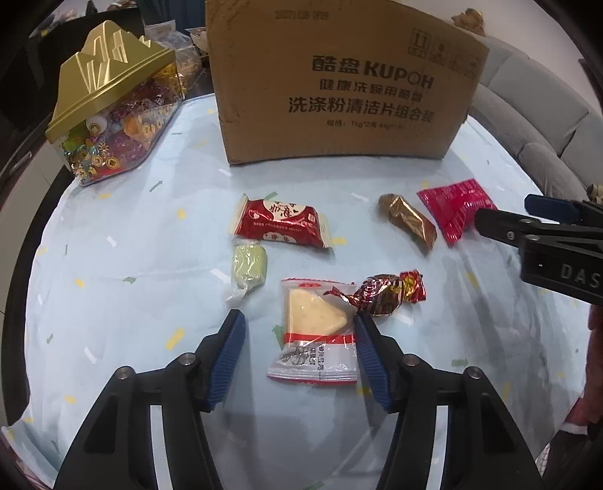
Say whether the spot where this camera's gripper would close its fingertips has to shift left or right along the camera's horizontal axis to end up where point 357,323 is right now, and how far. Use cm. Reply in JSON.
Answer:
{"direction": "right", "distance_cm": 2.9}

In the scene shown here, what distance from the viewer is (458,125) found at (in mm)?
168

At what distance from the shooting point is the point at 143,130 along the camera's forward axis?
0.185 meters

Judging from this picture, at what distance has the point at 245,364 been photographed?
0.110 metres

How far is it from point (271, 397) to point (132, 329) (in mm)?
95

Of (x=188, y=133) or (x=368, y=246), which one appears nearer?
(x=368, y=246)

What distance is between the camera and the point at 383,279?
0.117m

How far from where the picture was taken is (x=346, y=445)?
0.290 feet

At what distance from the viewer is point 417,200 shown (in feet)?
0.577

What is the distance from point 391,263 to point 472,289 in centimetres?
7.1

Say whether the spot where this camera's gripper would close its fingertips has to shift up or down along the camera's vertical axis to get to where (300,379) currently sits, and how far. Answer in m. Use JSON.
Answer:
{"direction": "down", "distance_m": 0.026}

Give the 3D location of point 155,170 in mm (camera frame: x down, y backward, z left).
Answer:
(-86, -189, 145)

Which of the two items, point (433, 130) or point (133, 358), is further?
point (433, 130)

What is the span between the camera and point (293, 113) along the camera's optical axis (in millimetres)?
151

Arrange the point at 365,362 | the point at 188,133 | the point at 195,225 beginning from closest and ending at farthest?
the point at 365,362
the point at 195,225
the point at 188,133

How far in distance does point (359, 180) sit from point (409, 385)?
162 millimetres

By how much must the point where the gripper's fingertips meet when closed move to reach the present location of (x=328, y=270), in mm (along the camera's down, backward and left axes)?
(-26, -10, -18)

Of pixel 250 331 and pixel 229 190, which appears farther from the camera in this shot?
pixel 229 190

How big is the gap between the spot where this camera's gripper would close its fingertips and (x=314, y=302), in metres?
0.017

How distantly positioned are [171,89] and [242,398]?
15.03 inches

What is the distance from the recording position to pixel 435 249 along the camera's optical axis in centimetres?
15.1

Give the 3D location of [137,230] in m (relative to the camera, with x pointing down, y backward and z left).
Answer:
(-0.021, -0.152, 0.129)

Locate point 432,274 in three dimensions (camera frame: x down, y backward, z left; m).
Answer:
(0.013, -0.140, -0.092)

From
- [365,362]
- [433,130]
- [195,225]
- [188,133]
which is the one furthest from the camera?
[188,133]

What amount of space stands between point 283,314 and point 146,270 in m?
0.100

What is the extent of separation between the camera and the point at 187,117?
0.247 m

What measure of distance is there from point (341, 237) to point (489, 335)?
133 millimetres
